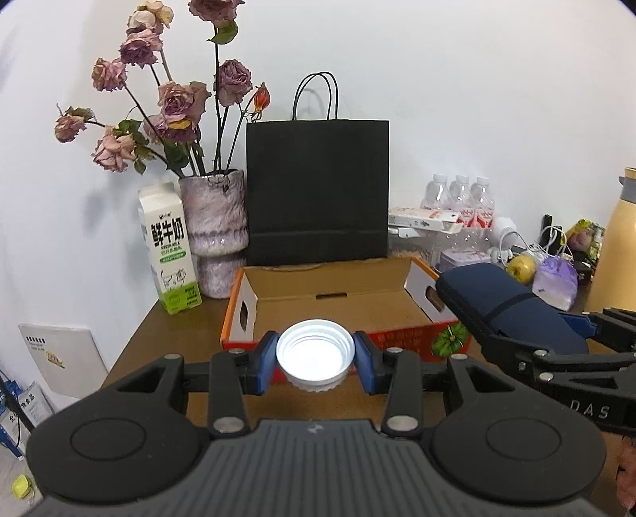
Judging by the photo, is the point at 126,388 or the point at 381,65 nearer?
the point at 126,388

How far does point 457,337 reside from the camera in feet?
1.174

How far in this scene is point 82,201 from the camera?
0.567m

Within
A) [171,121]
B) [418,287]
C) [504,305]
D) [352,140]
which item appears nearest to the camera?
[504,305]

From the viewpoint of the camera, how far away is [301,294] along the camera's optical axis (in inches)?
22.05

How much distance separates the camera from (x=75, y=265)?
0.624m

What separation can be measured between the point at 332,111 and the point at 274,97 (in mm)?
125

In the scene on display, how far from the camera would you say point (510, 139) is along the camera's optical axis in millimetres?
601

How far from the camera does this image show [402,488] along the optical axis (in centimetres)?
4.0

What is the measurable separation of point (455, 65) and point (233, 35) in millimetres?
532

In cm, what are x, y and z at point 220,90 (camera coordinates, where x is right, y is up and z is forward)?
(-14.4, 26.2, 37.1)

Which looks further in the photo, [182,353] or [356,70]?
[356,70]

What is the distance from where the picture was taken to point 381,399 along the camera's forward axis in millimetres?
321

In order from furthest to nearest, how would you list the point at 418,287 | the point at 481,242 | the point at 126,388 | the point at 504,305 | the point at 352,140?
the point at 481,242 → the point at 418,287 → the point at 352,140 → the point at 504,305 → the point at 126,388

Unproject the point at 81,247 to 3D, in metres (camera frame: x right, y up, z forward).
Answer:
(-0.629, 0.046, 0.609)

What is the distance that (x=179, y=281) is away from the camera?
1.657 feet

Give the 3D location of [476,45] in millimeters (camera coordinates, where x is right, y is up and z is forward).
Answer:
(396, 544, 504)

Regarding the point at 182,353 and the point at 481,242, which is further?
the point at 481,242

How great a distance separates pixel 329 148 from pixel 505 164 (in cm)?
49.4

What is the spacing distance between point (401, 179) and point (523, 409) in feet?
2.080

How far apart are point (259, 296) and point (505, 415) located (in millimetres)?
519

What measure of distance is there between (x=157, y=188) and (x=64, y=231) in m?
0.420

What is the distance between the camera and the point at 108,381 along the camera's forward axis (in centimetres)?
32.8
